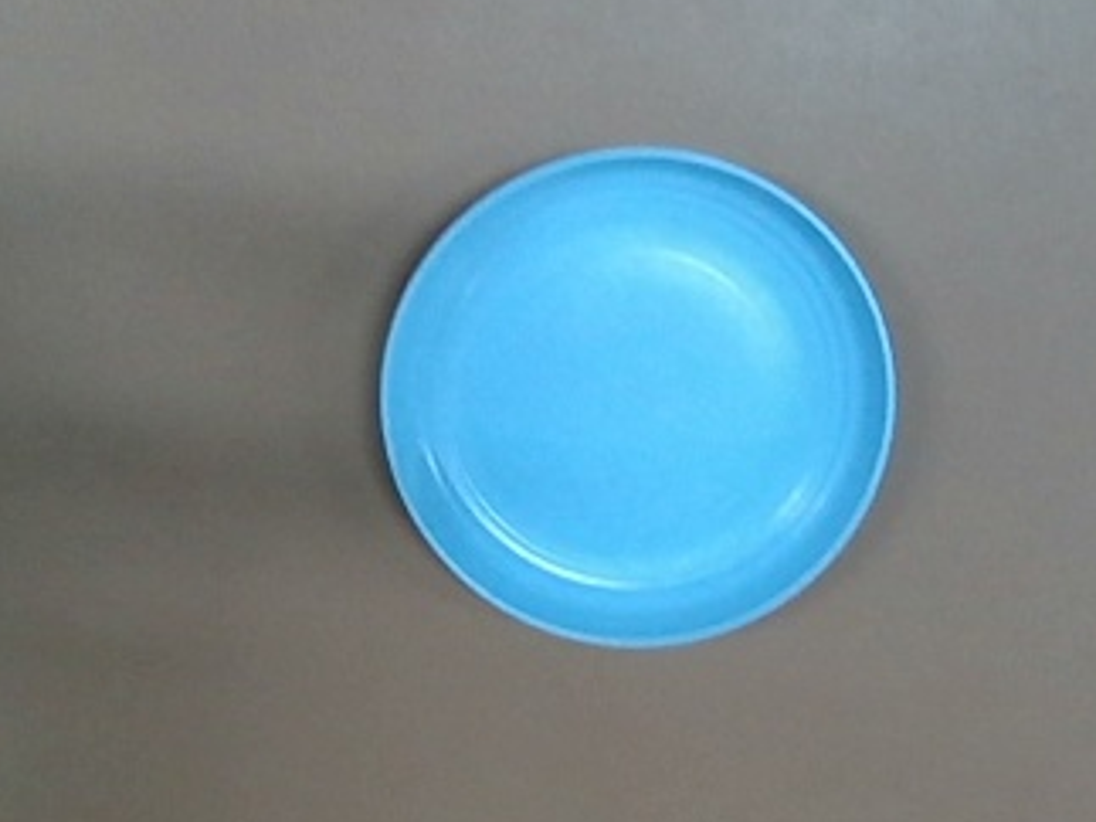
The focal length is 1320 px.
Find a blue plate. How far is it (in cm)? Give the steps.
Position in the image: (639, 351)
Opposite edges: (381, 397), (894, 397)
Apparent span = 894 − 381 = 513 px
True span ≈ 19.7 cm
Depth = focal length × true span ÷ apparent span = 1320 × 19.7 ÷ 513 = 50.7 cm
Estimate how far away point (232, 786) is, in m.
0.580
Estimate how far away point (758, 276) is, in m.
0.508
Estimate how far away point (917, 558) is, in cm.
54.6
